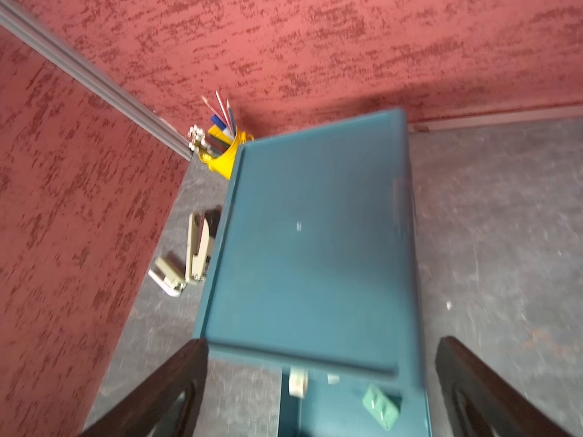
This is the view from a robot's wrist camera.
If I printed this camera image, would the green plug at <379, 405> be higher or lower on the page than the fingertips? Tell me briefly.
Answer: The green plug at <379, 405> is lower in the camera image.
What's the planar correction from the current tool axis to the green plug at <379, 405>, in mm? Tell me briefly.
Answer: The gripper should go 70 millimetres right and 226 millimetres down.
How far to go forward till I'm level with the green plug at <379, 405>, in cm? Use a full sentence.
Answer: Depth-wise, along the approach, the green plug at <379, 405> lies in front of the fingers by 10 centimetres.
